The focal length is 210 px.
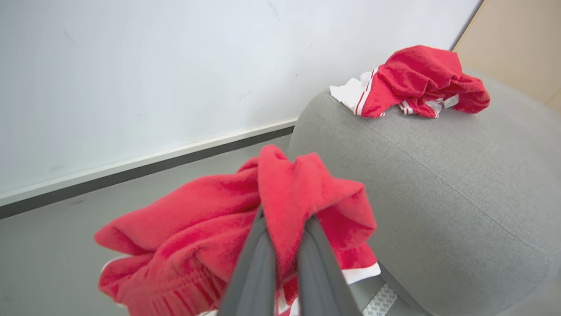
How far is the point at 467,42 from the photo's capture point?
1208 millimetres

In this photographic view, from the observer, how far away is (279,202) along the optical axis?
0.09 m

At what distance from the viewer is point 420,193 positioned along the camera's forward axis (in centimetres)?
37.0

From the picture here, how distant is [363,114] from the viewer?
1.368 feet

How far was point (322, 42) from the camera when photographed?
0.69 meters

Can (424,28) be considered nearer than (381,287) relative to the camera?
No

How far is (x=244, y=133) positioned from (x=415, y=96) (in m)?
0.52

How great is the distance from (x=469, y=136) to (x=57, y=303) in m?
0.87

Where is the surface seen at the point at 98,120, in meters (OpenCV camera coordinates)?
(-0.408, -0.105, 0.462)

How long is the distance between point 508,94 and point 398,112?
452 mm

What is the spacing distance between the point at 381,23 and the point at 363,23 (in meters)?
0.11

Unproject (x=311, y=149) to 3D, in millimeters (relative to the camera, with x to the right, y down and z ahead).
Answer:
(76, -45, 529)

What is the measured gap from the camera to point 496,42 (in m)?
1.10

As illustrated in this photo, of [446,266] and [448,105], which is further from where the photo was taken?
[448,105]

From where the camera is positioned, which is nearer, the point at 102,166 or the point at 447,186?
the point at 447,186

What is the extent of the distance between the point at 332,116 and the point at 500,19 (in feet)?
4.55

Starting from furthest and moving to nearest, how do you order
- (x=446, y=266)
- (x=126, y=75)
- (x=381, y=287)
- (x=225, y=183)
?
(x=381, y=287)
(x=126, y=75)
(x=446, y=266)
(x=225, y=183)

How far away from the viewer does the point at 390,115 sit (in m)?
0.44

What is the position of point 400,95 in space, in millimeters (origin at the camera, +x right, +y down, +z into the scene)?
(247, -147, 434)

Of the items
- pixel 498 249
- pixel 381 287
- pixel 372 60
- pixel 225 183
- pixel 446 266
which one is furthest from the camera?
pixel 372 60

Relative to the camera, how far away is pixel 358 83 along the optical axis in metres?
0.50

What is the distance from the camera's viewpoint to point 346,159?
1.500 ft

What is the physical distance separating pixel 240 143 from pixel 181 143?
210 mm
